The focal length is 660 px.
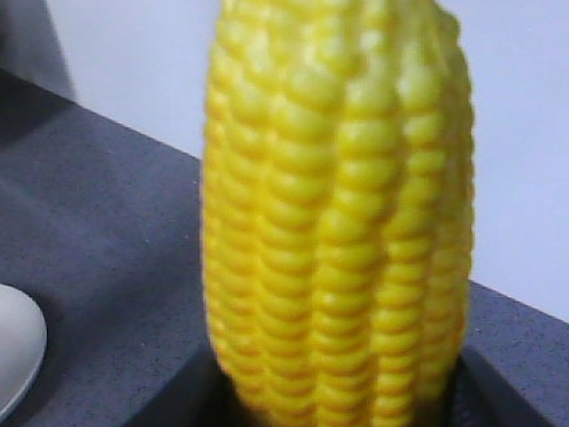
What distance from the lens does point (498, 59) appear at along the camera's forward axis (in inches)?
18.70

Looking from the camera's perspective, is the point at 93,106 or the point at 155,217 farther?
the point at 93,106

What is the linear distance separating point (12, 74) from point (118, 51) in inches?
12.48

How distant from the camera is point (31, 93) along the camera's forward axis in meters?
1.018

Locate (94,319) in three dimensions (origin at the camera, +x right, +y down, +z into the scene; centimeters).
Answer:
(-18.7, 10.5, 67.7)

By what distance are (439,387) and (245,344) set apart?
2.9 centimetres

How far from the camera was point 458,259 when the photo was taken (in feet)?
0.291

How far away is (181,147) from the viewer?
870mm

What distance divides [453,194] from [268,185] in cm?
2.3

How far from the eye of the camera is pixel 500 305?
0.611 meters

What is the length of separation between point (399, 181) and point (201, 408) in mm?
41

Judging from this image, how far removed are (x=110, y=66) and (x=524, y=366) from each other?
61.3 cm

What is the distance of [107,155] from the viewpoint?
883 mm

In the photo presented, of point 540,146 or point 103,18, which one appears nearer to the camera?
point 540,146

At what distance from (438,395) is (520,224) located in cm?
49.1

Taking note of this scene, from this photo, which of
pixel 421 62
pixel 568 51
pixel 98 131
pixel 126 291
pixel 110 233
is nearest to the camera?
pixel 421 62

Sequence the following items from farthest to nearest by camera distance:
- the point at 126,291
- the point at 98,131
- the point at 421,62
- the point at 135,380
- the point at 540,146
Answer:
the point at 98,131 > the point at 126,291 > the point at 135,380 > the point at 540,146 > the point at 421,62

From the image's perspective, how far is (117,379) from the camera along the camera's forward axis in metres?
0.619

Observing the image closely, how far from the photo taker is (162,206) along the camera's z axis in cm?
79.3

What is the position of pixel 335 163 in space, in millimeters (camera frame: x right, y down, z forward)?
(6, -6, 76)

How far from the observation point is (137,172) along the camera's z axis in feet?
2.789

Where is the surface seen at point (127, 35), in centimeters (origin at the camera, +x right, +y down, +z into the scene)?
(-18.0, -20.7, 79.7)

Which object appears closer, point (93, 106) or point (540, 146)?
point (540, 146)
